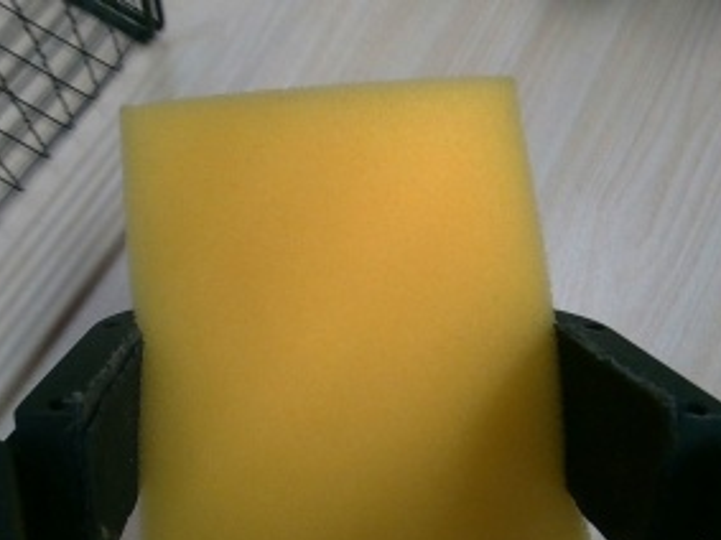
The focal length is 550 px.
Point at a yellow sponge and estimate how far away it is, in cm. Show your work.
Position in the image: (352, 490)
Edges: (145, 363), (552, 342)
Span in the image = sqrt((552 - 145)^2 + (363 - 342)^2) = 408 px
Real span ≈ 6.2 cm
Distance from the camera = focal length * real span / span in the image = 550 * 6.2 / 408 = 8.4 cm
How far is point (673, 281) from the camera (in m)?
0.187
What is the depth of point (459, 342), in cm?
7.9
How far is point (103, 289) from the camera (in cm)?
16.8
